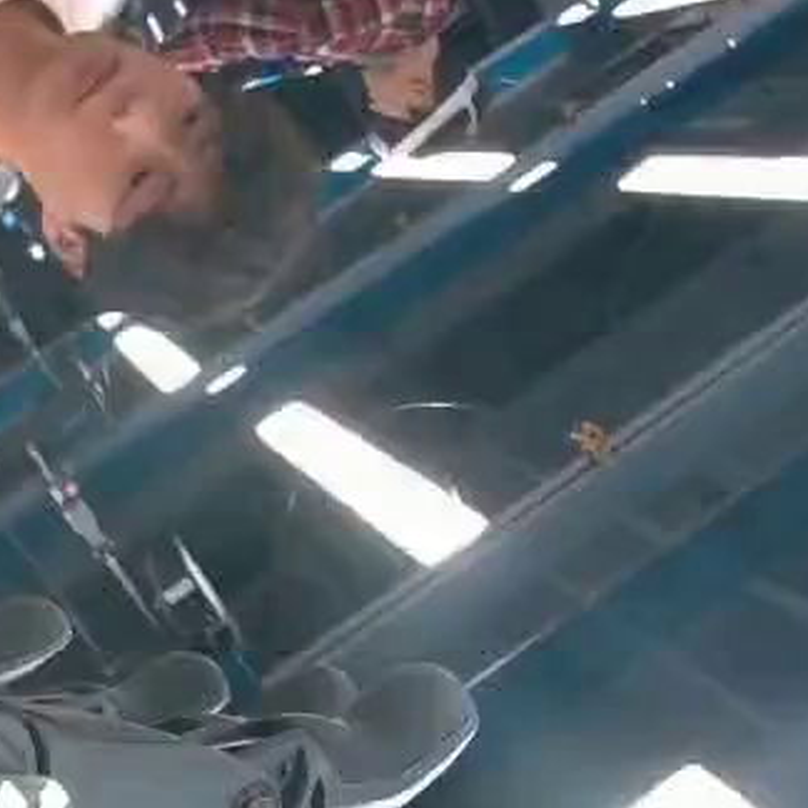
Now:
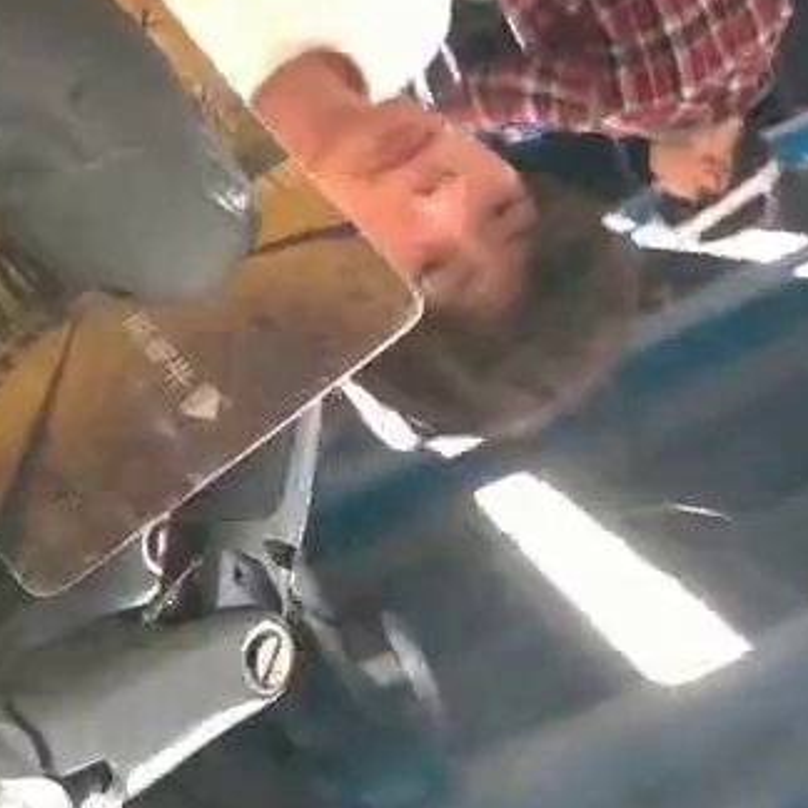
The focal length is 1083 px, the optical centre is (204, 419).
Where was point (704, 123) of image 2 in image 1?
[406, 47]
